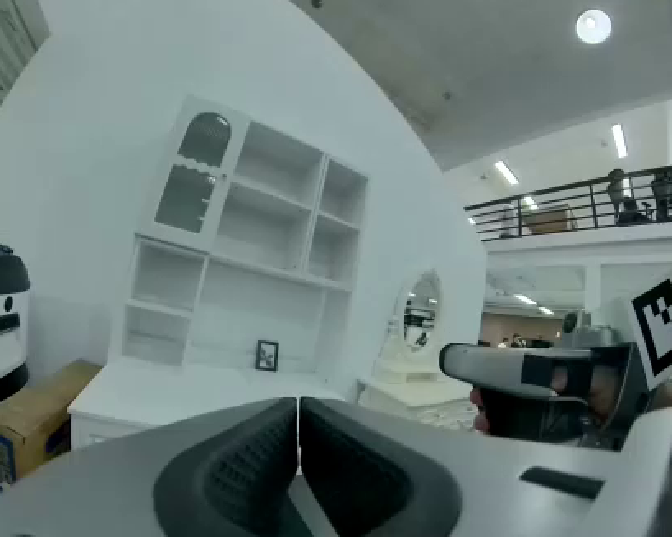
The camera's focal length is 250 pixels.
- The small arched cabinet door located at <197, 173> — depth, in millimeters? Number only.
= 878
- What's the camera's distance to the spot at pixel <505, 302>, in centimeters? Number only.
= 586.9
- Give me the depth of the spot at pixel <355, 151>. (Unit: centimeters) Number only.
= 167.1
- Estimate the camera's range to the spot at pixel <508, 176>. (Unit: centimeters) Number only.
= 500.7
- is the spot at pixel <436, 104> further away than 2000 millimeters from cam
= yes
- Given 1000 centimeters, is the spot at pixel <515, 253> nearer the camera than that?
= yes
